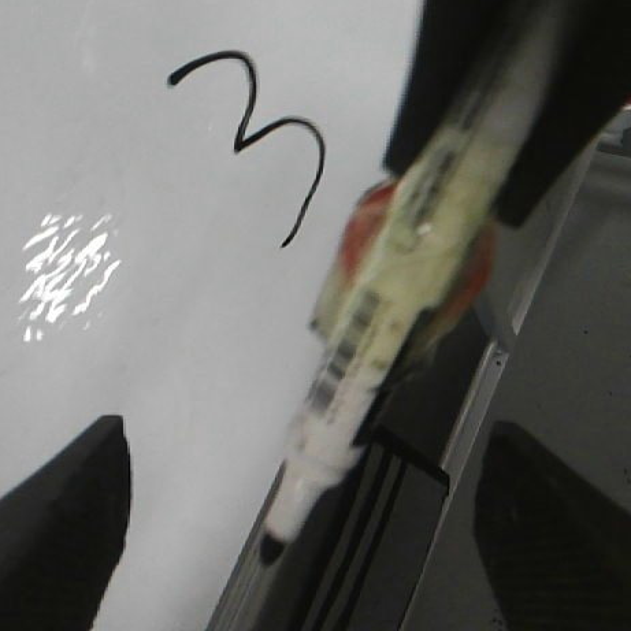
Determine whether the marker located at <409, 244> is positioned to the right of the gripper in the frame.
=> yes
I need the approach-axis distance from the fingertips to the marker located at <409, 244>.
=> 1.0 cm
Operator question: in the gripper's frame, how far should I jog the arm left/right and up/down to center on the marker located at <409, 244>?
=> right by 1.8 cm, up by 3.7 cm
